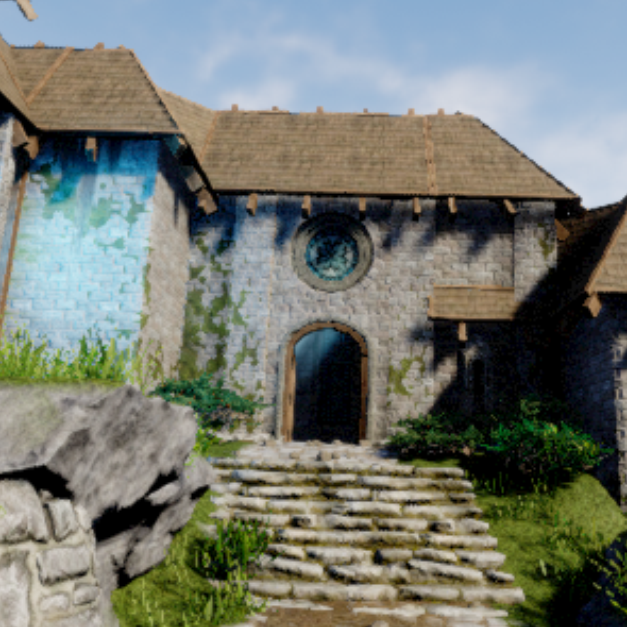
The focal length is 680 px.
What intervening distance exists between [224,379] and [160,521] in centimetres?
727

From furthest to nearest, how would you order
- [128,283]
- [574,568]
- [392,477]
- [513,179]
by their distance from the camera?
[513,179], [128,283], [392,477], [574,568]

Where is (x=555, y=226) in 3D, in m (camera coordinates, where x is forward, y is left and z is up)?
(16.13, -5.86, 2.12)

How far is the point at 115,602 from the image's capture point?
8.16 m

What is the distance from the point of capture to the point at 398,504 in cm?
1115

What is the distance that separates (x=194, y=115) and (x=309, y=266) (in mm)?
5590

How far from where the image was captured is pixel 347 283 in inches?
644

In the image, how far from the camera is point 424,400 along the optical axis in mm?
15487

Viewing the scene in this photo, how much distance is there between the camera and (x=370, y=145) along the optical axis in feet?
58.2

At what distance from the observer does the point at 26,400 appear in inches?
199

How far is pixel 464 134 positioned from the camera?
1799 cm

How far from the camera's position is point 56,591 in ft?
14.7

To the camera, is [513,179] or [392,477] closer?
[392,477]

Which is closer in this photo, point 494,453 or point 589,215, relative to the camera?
point 494,453

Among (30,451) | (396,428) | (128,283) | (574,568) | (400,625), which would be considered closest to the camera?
(30,451)

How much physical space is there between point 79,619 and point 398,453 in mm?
9722

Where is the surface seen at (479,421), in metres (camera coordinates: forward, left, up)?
(14.06, -3.45, -2.22)

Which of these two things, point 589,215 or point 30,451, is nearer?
point 30,451

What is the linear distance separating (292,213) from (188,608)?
405 inches

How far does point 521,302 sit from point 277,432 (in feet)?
21.0

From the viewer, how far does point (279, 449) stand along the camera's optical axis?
1379cm

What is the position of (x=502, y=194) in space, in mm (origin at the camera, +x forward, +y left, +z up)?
(15962, -4530, 2854)

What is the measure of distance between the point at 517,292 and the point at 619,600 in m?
8.63
